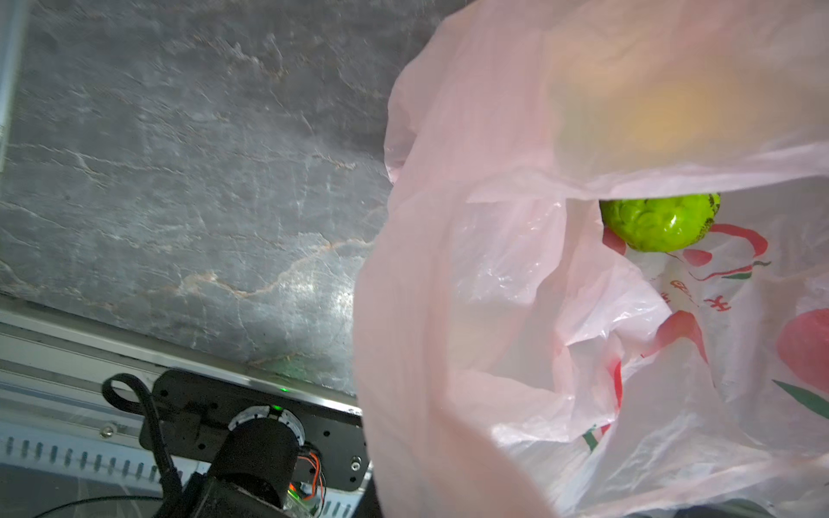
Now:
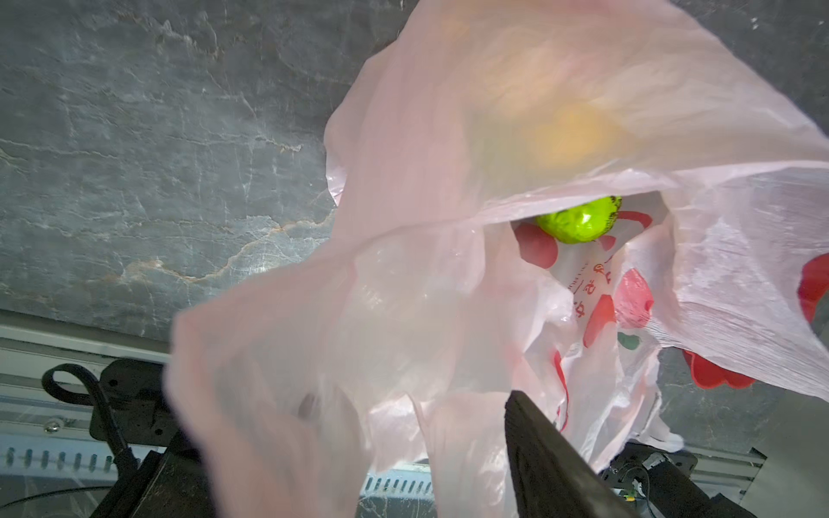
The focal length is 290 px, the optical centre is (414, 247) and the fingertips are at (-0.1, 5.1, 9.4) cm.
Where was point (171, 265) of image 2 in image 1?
[225, 279]
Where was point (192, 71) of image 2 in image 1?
[257, 91]
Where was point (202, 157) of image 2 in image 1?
[260, 174]
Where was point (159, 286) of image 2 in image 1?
[212, 299]
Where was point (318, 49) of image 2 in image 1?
[378, 67]
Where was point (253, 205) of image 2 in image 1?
[305, 222]
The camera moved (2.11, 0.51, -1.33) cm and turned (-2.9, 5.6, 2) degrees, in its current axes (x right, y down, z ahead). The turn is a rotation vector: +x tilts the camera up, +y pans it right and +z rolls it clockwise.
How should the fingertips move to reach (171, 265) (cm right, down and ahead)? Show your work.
Match in image 1: (225, 279)
Lens distortion: small
Without the rotation = (225, 279) rotated by (2.9, -5.6, -2) degrees = (184, 274)
Disparity in x = 184 - 171 = 13 px
Pixels from centre = 184 - 414 = -230 px
Depth = (focal length · move right - pixels from centre · move ahead) / disparity = (290 · 2.11 - (-230) · (-1.33)) / 13 = (611.9 - 305.9) / 13 = 306 / 13 = 23.5 cm
Right of the camera = (x - centre x) · depth / focal length = (171 - 414) · 23.5 / 290 = -19.7 cm
Down from the camera = (y - centre y) · depth / focal length = (265 - 247) · 23.5 / 290 = 1.5 cm
Offset = (right, down, depth) - fingertips = (-19.7, 1.5, 23.5) - (-0.1, 5.1, 9.4) = (-19.6, -3.6, 14.1) cm
Would the fingertips close on that exact spot? no
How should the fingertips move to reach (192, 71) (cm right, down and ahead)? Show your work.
Match in image 1: (257, 91)
Lens distortion: small, but non-square pixels can throw off triangulation
Depth ≈ 21.4 cm
Right of the camera ≈ -16.5 cm
Down from the camera ≈ -12.1 cm
Offset = (right, down, depth) - fingertips = (-16.5, -12.1, 21.4) - (-0.1, 5.1, 9.4) = (-16.4, -17.2, 12.0) cm
Would the fingertips close on that exact spot? no
